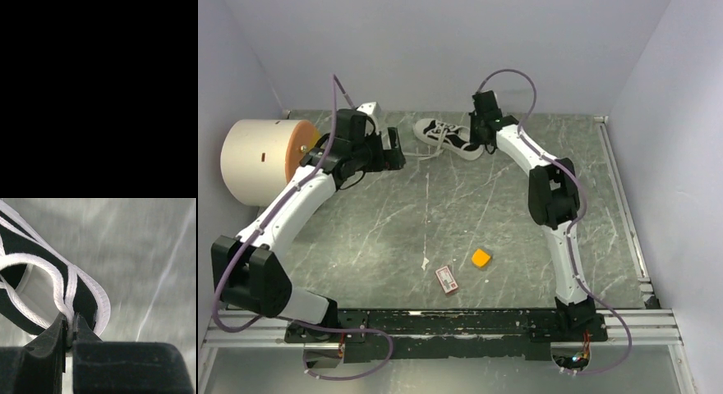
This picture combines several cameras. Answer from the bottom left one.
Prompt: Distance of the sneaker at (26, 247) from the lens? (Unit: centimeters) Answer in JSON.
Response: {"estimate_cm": 14.0}

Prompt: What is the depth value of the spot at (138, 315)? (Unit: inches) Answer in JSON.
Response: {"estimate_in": 8.0}

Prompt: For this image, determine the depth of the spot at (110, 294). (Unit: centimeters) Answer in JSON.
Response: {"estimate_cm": 20.2}

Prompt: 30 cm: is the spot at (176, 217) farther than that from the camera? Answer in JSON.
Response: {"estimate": false}

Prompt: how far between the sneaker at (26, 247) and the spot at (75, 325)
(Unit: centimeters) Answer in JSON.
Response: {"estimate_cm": 7.9}

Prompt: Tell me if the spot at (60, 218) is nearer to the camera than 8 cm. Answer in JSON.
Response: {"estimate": false}

